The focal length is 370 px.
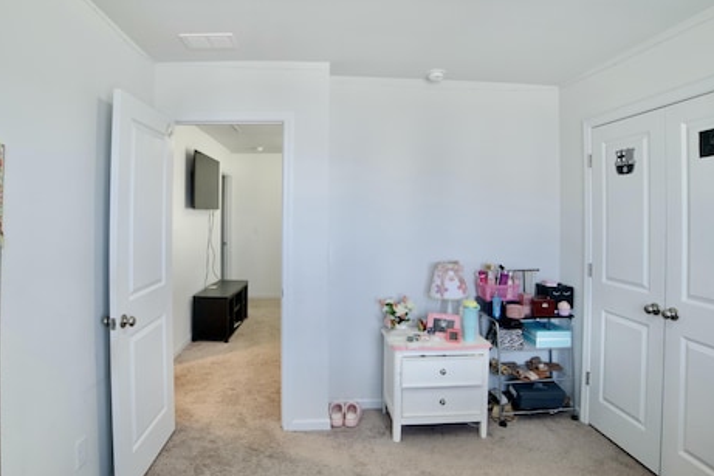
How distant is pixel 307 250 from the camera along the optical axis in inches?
96.7

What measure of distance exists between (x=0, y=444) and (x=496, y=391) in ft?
9.09

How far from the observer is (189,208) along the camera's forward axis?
13.5 feet

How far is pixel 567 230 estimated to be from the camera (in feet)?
9.46

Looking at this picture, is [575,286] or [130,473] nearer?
[130,473]

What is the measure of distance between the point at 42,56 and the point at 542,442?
3314 mm

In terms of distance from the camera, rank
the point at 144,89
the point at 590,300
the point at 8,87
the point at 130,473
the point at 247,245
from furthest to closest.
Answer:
the point at 247,245 → the point at 590,300 → the point at 144,89 → the point at 130,473 → the point at 8,87

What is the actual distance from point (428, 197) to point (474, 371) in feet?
4.04

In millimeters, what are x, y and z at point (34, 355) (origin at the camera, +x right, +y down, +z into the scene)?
(-1246, 452, 1355)

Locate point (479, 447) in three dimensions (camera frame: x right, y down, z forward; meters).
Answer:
(0.74, 1.28, 2.39)

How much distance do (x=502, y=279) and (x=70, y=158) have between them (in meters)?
2.67

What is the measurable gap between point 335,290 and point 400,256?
55 cm

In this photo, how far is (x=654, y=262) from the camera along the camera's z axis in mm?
2219

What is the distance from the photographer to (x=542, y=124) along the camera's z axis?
2.93 m

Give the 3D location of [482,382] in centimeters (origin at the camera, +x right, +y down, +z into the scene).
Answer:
(78, 91, 246)

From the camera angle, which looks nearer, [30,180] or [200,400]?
[30,180]

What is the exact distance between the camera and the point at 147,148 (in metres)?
1.97

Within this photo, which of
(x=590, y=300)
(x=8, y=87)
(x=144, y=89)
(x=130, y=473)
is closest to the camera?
(x=8, y=87)

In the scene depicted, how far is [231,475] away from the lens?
6.63 ft

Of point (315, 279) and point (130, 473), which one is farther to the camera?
point (315, 279)

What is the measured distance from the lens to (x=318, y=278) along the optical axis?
2466 millimetres

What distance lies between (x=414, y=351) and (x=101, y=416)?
5.72 ft

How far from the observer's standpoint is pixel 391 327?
2.67 m
